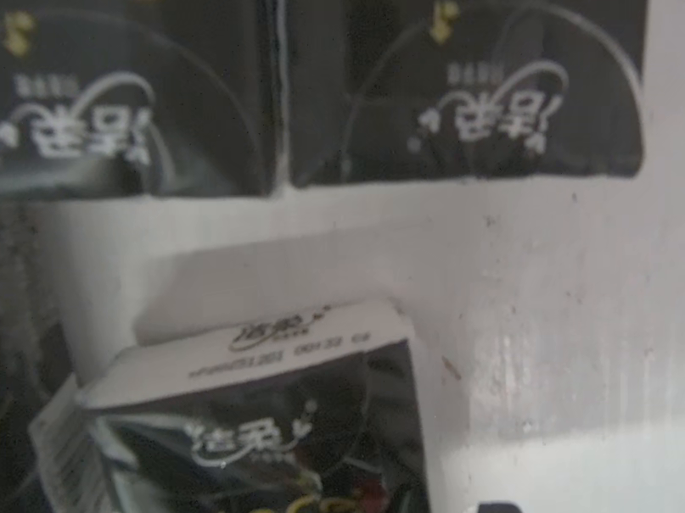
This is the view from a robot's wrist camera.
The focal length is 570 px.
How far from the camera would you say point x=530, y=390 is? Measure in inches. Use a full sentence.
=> From where the picture was taken, point x=530, y=390 is about 4.4 inches away.
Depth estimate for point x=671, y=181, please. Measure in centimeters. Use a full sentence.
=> The distance from the camera to point x=671, y=181 is 9.8 centimeters.
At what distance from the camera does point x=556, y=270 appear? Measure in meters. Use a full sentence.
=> Looking through the camera, point x=556, y=270 is about 0.103 meters away.
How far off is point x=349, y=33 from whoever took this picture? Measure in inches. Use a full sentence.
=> The distance between the lens and point x=349, y=33 is 2.7 inches.
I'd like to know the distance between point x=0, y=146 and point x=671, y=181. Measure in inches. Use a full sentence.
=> Point x=0, y=146 and point x=671, y=181 are 4.1 inches apart.
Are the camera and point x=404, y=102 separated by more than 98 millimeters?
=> No.
